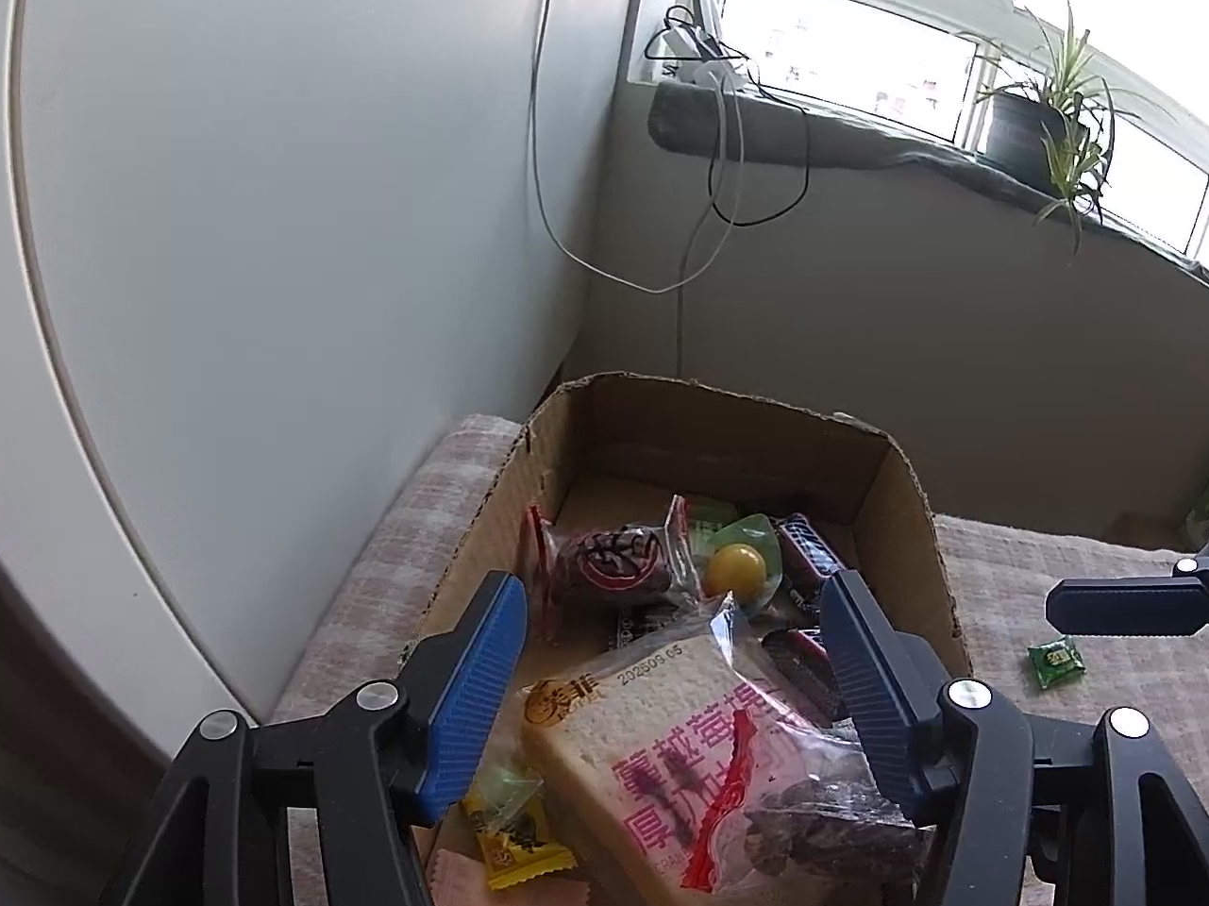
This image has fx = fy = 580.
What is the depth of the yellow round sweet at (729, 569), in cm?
25.3
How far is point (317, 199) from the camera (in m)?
0.168
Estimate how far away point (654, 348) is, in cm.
73.2
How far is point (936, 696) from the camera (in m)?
0.075
